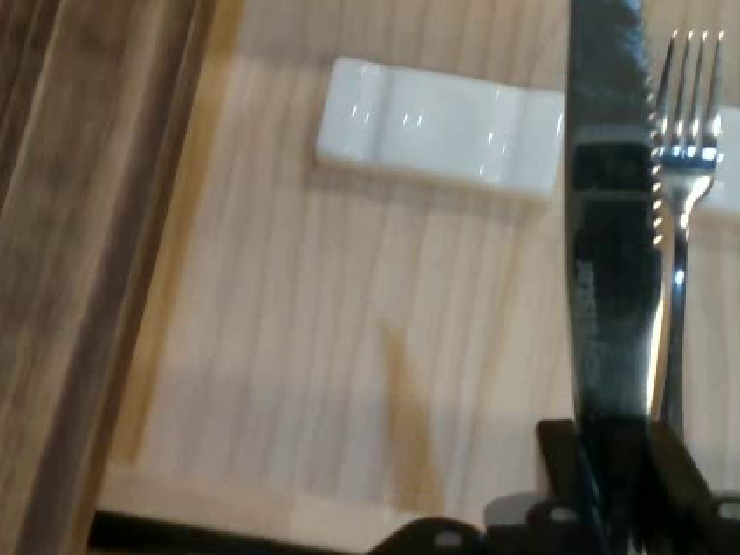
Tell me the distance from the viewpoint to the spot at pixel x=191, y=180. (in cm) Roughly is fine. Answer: About 47 cm
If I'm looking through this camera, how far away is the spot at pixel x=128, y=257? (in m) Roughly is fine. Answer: About 0.35 m
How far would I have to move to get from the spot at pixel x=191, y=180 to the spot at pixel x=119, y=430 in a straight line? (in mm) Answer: About 156 mm
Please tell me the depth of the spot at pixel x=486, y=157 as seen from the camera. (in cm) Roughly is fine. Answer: About 44 cm
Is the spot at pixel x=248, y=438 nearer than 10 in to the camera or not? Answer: Nope
